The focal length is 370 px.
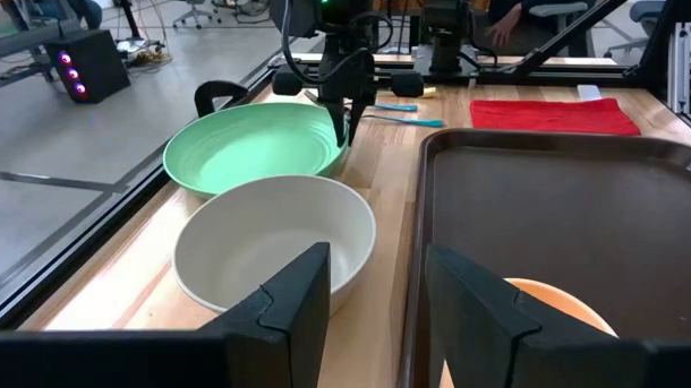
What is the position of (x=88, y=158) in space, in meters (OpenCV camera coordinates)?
(-1.667, -0.228, 2.386)

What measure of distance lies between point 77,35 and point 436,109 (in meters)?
3.534

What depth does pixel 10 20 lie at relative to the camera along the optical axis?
9.568ft

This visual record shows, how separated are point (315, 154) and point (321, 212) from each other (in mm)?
168

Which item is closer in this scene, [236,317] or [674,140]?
[236,317]

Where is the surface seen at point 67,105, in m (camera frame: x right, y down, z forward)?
(-2.365, -0.751, 3.126)

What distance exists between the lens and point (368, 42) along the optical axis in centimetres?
43.9

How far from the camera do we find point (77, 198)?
6.671ft

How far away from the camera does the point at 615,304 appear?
30.8 centimetres

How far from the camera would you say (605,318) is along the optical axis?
0.298 meters

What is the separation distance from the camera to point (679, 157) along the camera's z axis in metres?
0.462

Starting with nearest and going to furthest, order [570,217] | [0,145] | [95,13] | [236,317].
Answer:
[236,317] < [570,217] < [0,145] < [95,13]

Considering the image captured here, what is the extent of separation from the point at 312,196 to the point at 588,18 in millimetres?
596

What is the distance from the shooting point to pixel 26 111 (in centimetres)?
306.0

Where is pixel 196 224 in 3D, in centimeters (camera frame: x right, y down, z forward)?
(-13.6, 2.8, 33.5)

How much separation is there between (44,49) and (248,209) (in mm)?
3625

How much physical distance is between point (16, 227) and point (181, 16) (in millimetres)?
4117

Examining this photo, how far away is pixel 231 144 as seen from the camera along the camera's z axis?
1.797ft

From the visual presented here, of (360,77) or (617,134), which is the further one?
(617,134)

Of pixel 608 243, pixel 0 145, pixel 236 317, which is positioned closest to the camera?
pixel 236 317

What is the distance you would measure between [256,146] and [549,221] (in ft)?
1.323

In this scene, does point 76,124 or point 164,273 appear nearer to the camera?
point 164,273

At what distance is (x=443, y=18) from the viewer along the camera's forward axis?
0.663 meters
